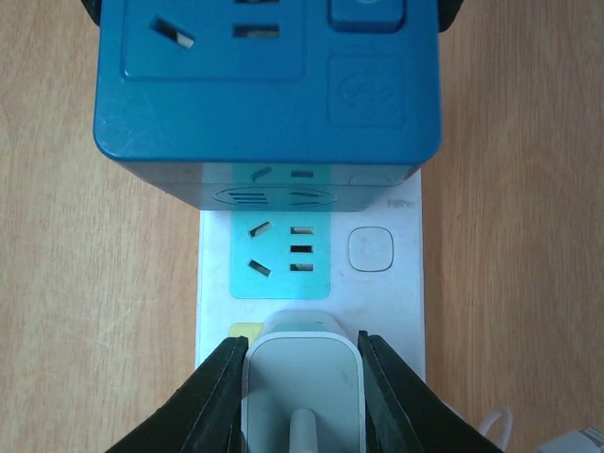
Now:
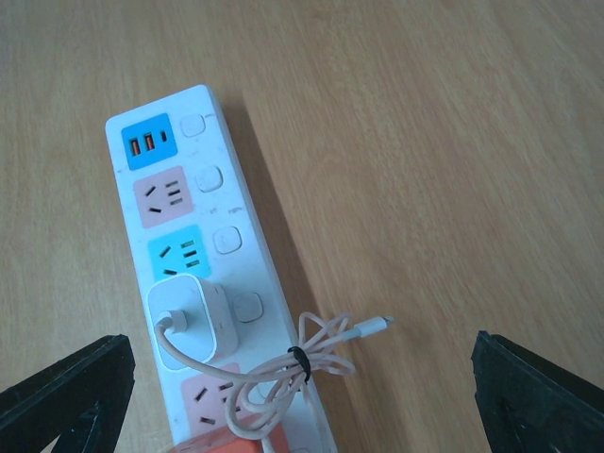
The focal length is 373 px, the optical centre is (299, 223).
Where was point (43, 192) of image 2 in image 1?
[71, 36]
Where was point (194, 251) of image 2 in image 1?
[310, 247]
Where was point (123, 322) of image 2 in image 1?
[145, 294]
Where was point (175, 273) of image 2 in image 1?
[266, 272]
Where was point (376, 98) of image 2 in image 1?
out of view
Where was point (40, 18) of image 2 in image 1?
out of view
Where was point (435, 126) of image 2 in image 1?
out of view
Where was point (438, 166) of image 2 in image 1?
out of view
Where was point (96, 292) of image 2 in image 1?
[116, 231]
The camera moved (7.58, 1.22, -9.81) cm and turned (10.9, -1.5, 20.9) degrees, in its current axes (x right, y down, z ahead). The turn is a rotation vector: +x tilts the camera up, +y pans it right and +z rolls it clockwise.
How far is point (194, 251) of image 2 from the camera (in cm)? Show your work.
In image 1: (310, 247)
Lens distortion: small
Without the rotation = (310, 247) rotated by (-10.9, 1.5, -20.9) degrees = (341, 311)
Shift in x = 341 - 194 = 147 px
Pixels from centre = 341 - 299 = 42 px
Depth = (focal length * move right - pixels from centre * move ahead) / shift = (373 * 7.58 - 42 * (-9.81)) / 147 = (2827.34 - (-412.02)) / 147 = 3239.36 / 147 = 22.0 cm
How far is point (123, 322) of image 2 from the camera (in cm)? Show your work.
In image 1: (145, 294)
Lens distortion: small
Without the rotation = (145, 294) rotated by (-10.9, 1.5, -20.9) degrees = (196, 422)
Shift in y = 422 - 322 = 100 px
Pixels from centre = 422 - 223 = 199 px
Depth = (focal length * move down - pixels from centre * move ahead) / shift = (373 * 1.22 - 199 * (-9.81)) / 100 = (455.06 - (-1952.19)) / 100 = 2407.25 / 100 = 24.1 cm
